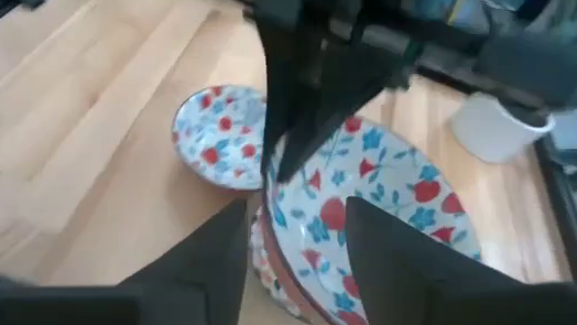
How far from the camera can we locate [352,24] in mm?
151

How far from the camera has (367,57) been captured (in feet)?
0.465

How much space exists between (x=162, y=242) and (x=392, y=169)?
201 mm

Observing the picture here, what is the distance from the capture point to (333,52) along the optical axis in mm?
148

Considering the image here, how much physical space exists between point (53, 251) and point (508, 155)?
53.8cm

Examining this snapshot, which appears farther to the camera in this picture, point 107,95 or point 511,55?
point 107,95

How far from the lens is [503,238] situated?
435mm

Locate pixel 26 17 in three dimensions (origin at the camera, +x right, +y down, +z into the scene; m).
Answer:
(-0.307, -0.171, 0.392)

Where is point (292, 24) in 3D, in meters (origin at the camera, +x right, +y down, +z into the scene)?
(0.002, -0.058, 0.149)

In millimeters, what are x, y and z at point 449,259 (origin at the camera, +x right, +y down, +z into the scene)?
(31, 19, 71)

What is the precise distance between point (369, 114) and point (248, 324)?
1.013 feet

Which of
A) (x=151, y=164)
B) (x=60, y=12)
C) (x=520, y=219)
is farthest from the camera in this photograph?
(x=520, y=219)

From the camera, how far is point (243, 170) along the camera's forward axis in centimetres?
36.0

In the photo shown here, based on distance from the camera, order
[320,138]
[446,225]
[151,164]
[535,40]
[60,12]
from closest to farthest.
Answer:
[535,40] → [320,138] → [446,225] → [151,164] → [60,12]

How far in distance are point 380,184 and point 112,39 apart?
1.205 ft

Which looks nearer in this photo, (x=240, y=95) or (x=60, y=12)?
(x=240, y=95)

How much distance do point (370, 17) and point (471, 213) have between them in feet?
1.200

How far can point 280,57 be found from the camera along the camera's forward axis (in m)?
0.163

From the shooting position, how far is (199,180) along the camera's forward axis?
34.8 cm

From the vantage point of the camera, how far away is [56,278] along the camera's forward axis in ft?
0.863

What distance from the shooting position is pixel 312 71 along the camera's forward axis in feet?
0.564

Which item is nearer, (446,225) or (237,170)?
(446,225)

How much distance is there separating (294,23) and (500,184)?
0.445 metres
